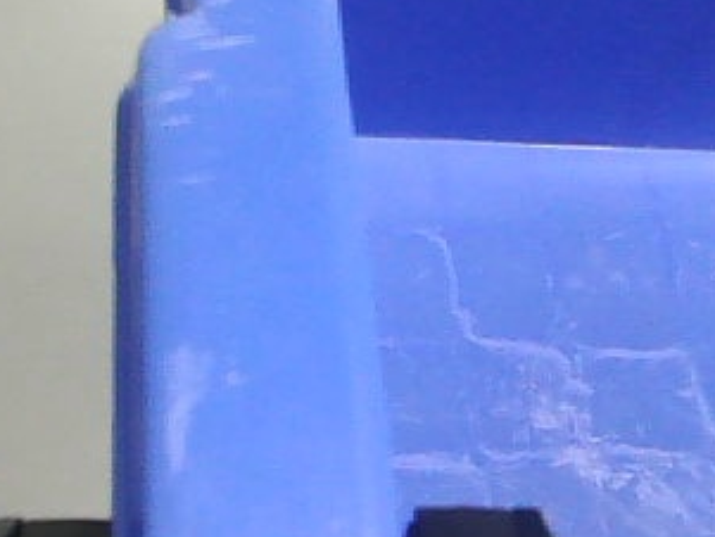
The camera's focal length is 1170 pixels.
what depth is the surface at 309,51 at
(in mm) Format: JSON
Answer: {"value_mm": 111}
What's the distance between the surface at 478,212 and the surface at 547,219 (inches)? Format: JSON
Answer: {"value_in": 0.8}
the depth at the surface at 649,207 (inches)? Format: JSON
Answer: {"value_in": 13.3}
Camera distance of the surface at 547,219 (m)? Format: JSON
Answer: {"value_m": 0.327}
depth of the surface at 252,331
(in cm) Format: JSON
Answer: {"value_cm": 9.5}
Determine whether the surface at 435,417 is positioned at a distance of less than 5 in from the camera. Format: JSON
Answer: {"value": false}
